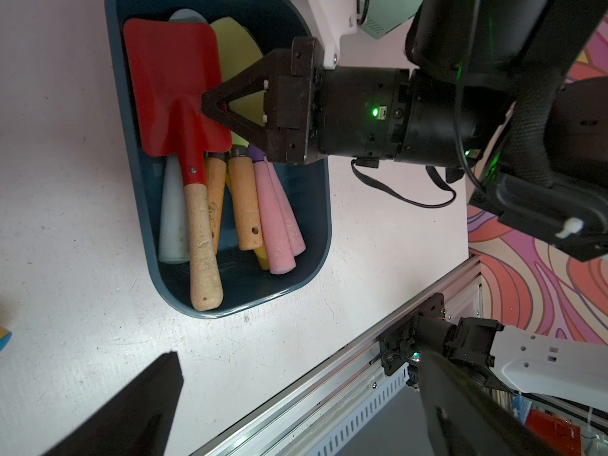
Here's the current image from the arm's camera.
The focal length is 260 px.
When the red shovel @ (172, 87) and point (449, 88) are compared by camera distance, the farther is the red shovel @ (172, 87).
As the crow flies, the red shovel @ (172, 87) to the dark teal storage box @ (321, 221) is 16.9 cm.
In the comparison between point (106, 281) and the dark teal storage box @ (321, 221), the closer to the camera is point (106, 281).
The camera is separated from point (571, 54) by 11.2 cm.
Measured from the camera, point (268, 80) is 16.4 cm away.
Measured in 3D, the distance from point (268, 80) to point (571, 54) is 15.0 cm.
From the viewpoint of this photo, point (33, 254) is 17.8 cm away.
